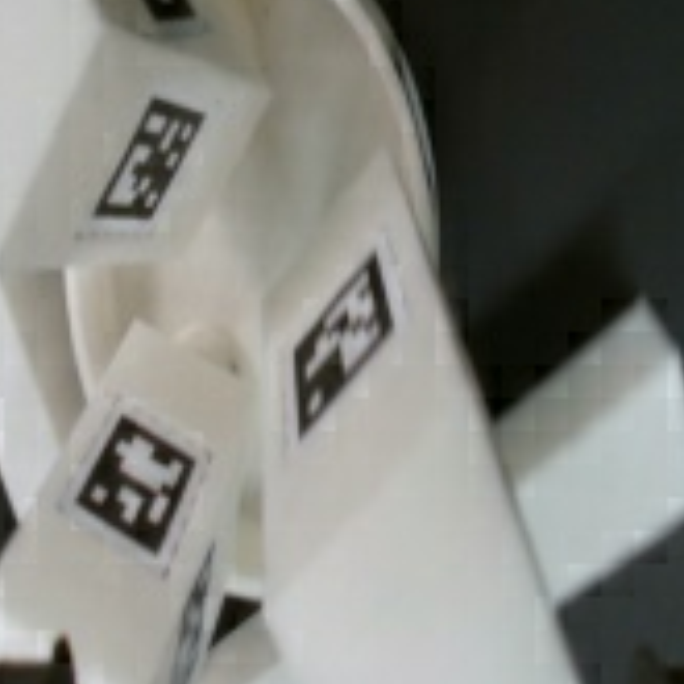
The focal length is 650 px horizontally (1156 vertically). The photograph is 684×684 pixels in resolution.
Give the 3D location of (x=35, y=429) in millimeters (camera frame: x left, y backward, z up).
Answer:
(89, -185, -14)

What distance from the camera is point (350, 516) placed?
0.304 feet

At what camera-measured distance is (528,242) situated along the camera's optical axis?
188 mm

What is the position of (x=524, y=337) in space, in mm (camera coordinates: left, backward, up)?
(-52, -192, 1)

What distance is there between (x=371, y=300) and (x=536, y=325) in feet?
0.289

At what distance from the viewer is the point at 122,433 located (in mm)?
153

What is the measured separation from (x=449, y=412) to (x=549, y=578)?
90 millimetres

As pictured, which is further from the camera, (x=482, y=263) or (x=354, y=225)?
(x=482, y=263)

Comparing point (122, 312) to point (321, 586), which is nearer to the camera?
point (321, 586)

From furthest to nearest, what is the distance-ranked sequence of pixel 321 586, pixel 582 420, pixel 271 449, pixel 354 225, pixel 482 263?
pixel 482 263
pixel 582 420
pixel 354 225
pixel 271 449
pixel 321 586

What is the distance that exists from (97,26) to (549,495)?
0.120 metres

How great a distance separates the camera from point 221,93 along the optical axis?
14.1 cm

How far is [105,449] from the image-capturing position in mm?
149

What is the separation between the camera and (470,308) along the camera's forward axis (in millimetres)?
193

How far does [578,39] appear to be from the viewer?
17.8 centimetres

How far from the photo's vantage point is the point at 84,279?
181 millimetres

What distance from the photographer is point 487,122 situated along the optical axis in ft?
0.605

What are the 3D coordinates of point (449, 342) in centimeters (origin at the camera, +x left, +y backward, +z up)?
(-1.6, -9.7, 0.0)

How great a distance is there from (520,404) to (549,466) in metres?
0.031

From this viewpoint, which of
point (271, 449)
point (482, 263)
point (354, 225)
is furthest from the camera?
point (482, 263)

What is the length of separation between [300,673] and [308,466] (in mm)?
19

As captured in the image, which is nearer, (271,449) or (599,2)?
(271,449)

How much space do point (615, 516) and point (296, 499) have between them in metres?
0.095
